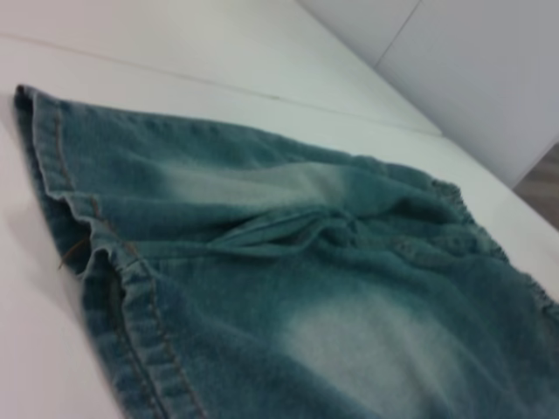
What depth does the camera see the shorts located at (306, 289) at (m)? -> 0.367 m
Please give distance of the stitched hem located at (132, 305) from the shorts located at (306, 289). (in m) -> 0.141 m
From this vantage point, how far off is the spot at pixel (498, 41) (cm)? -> 96.0 cm
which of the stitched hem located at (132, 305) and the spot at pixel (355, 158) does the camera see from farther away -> the spot at pixel (355, 158)
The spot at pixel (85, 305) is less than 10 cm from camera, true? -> no
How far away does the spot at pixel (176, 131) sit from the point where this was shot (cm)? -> 45.0 cm
